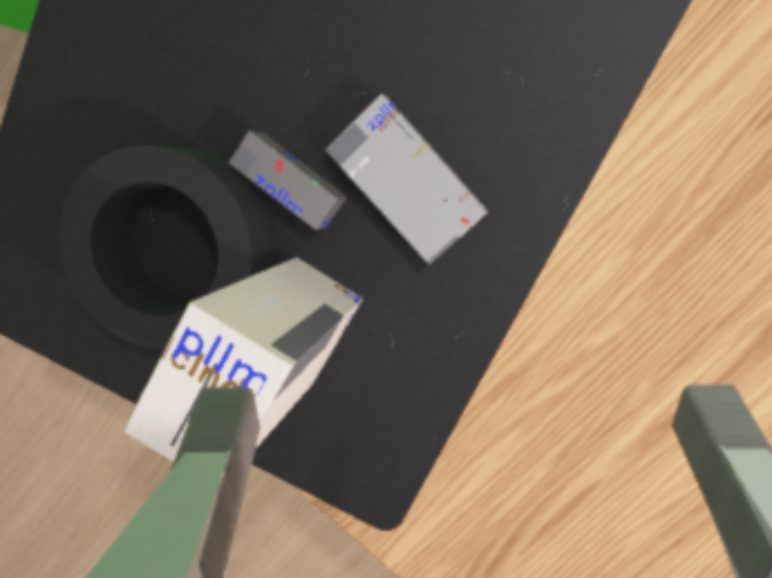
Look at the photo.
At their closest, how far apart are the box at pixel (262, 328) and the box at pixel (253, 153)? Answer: 2.7 centimetres
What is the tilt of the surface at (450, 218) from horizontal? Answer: 0 degrees
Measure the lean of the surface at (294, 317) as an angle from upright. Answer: 0 degrees
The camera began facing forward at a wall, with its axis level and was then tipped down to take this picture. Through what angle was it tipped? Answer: 77 degrees
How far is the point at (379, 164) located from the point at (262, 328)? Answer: 13.5 centimetres
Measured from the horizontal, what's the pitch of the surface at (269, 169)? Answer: 1 degree
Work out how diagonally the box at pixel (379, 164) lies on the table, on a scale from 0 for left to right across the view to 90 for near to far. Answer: 47 degrees
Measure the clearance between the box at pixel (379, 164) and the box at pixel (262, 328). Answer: 4.9 centimetres
